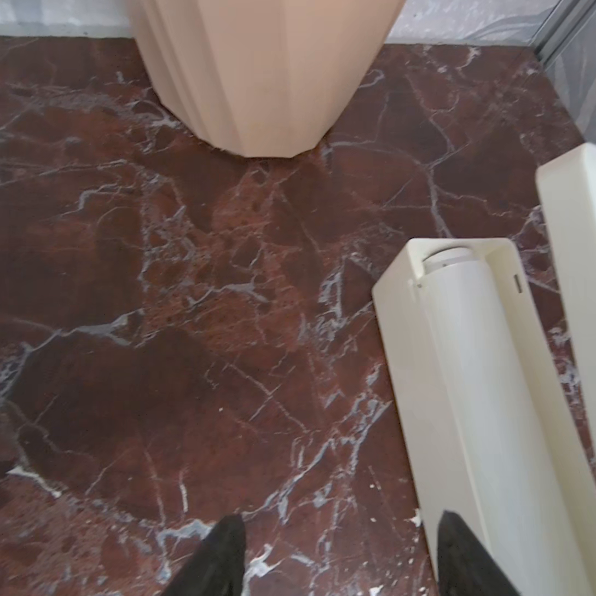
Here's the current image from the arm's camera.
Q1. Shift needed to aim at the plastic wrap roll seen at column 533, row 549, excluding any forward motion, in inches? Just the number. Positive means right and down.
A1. 4.0, 3.9

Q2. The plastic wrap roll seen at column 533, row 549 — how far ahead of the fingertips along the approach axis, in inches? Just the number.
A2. 2.4

